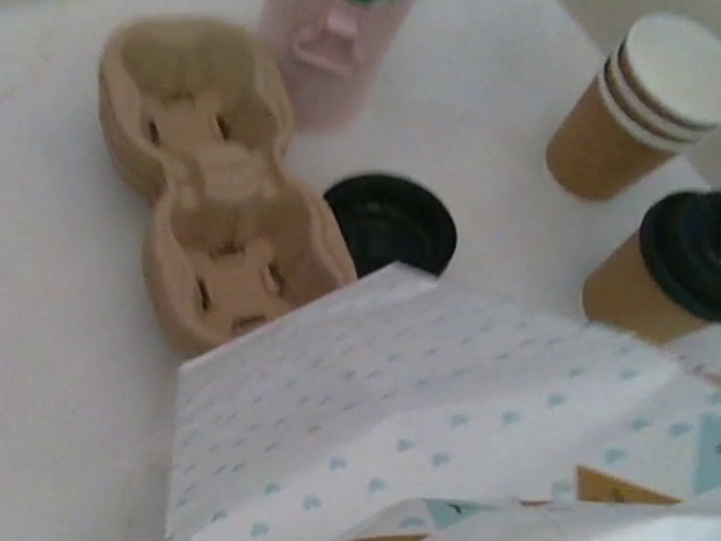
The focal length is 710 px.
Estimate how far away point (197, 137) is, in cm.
44.1
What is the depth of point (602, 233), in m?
0.544
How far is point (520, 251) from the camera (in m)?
0.518
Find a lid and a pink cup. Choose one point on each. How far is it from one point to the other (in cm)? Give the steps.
Lid: pixel (707, 242), depth ≈ 41.8 cm
Pink cup: pixel (330, 38), depth ≈ 43.2 cm
Offset across the image ≈ 25.6 cm
Depth offset = 43.2 - 41.8 = 1.4 cm
Straight-line distance = √(offset across the image² + depth offset²) = √(25.6² + 1.4²) = 25.6 cm
